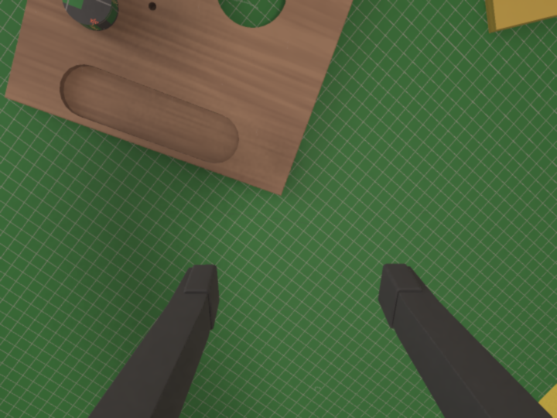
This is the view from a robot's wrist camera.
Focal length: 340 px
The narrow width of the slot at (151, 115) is 3.6 cm.
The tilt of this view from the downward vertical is 11 deg.
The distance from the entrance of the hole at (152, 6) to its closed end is 0.7 cm.
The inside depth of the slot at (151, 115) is 0.5 cm.
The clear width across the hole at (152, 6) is 0.5 cm.
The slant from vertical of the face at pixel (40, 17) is 90 deg.
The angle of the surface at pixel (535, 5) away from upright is 90 deg.
